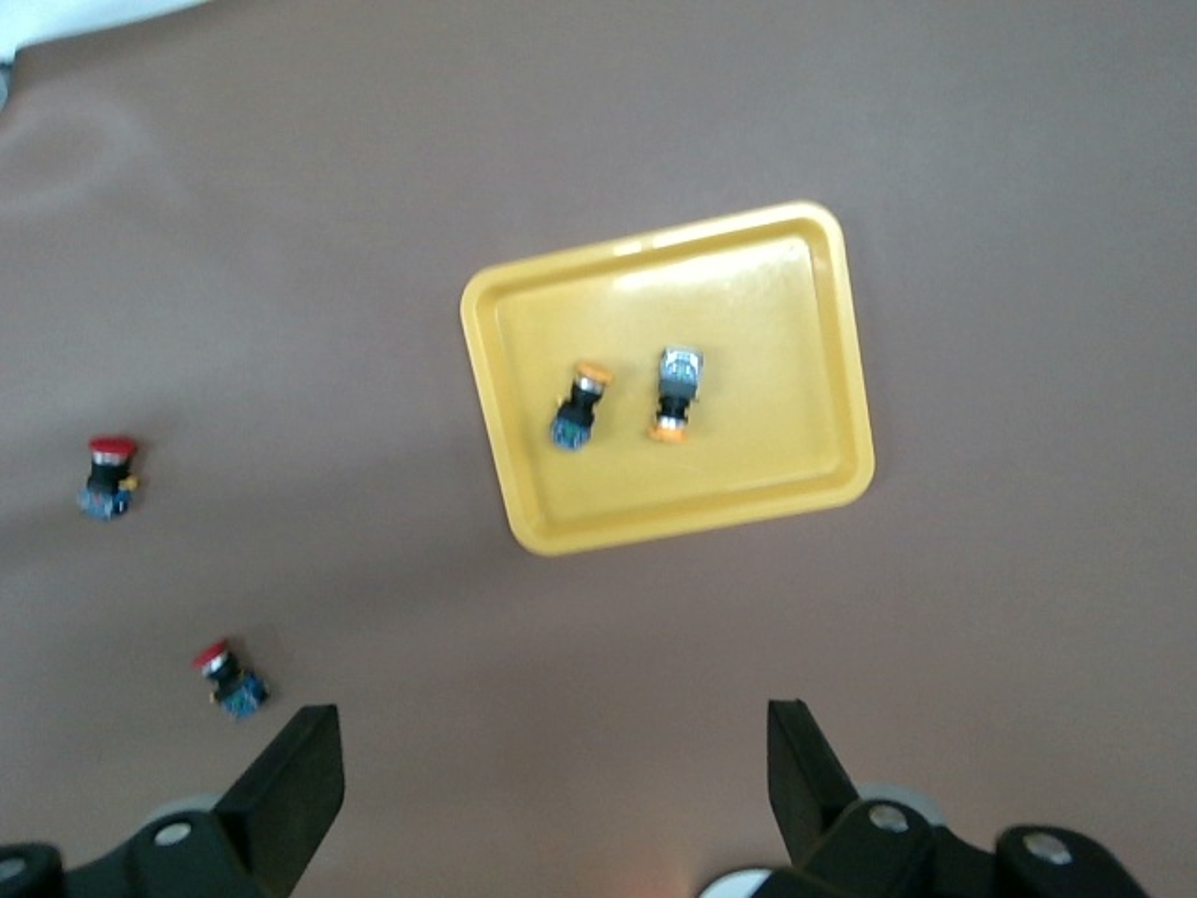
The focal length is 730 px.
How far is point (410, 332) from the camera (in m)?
0.674
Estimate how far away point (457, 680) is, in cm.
74.2
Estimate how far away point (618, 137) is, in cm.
62.4
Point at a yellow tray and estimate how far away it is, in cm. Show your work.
Location: (745, 289)
Endpoints: (486, 419), (856, 345)
Span in the image = sqrt((856 - 486)^2 + (419 - 345)^2) = 377 px
True span ≈ 33.2 cm
Depth = focal length * true span / span in the image = 730 * 33.2 / 377 = 64.3 cm
